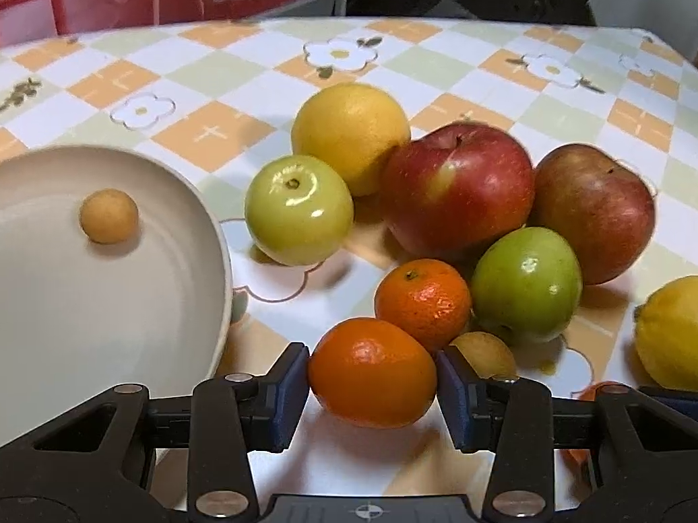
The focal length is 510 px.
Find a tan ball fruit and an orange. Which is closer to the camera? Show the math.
Tan ball fruit: at (109, 217), depth ≈ 20.3 cm
Orange: at (372, 371), depth ≈ 14.1 cm
Compare the depths: 14.1 < 20.3
Closer: orange
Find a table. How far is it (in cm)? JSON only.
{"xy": [684, 159], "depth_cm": 32.9}
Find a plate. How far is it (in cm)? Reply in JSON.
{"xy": [44, 321], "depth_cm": 18.4}
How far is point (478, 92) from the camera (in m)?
0.352
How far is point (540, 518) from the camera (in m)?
0.055
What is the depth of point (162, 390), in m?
0.167
